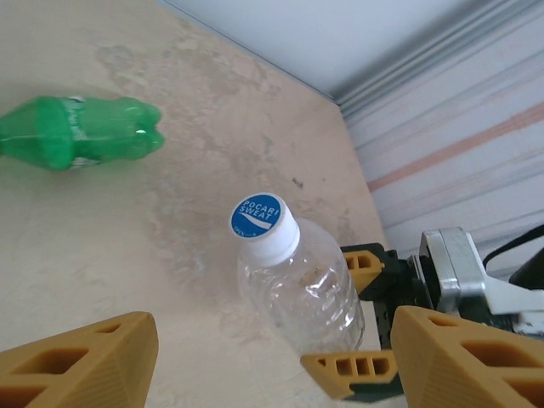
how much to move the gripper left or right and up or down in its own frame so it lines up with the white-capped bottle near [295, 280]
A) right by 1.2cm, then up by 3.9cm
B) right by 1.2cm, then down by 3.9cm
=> B)
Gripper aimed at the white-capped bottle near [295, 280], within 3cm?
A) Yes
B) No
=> B)
